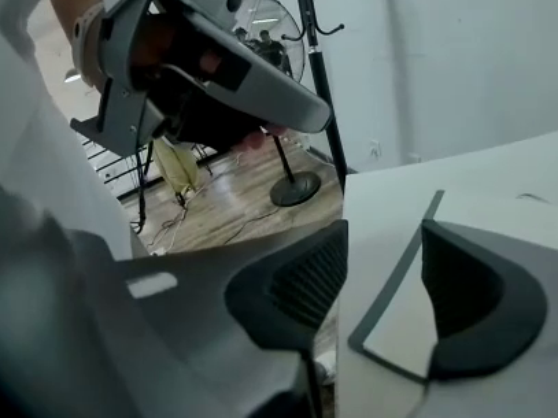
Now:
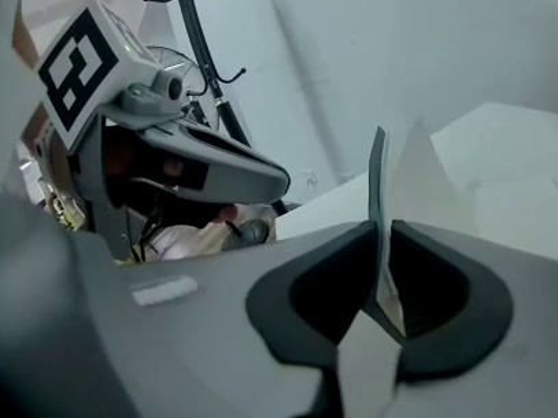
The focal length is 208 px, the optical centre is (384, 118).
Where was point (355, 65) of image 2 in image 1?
[457, 45]
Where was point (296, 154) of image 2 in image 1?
[369, 122]
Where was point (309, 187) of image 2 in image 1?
[371, 157]
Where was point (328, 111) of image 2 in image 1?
[415, 87]
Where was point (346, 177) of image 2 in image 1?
[412, 158]
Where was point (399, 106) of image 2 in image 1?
[494, 99]
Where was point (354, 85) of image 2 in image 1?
[450, 66]
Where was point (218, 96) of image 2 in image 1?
[313, 44]
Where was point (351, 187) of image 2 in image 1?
[438, 166]
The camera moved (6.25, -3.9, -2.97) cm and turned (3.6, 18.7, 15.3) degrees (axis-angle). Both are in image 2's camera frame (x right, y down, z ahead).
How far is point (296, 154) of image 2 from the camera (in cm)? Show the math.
In image 1: (369, 122)
Lens distortion: small
With the camera's turn undone = (369, 122) rotated by (-3.6, -18.7, -15.3) degrees = (301, 150)
Shift in x = 301 - 296 = 5 px, too small to triangulate
Depth by eye ≈ 112.3 cm
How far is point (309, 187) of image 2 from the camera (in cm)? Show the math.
In image 1: (371, 157)
Lens distortion: small
With the camera's turn undone = (371, 157) rotated by (-3.6, -18.7, -15.3) degrees = (313, 186)
Shift in x = 313 - 309 = 4 px, too small to triangulate
Depth by eye ≈ 121.9 cm
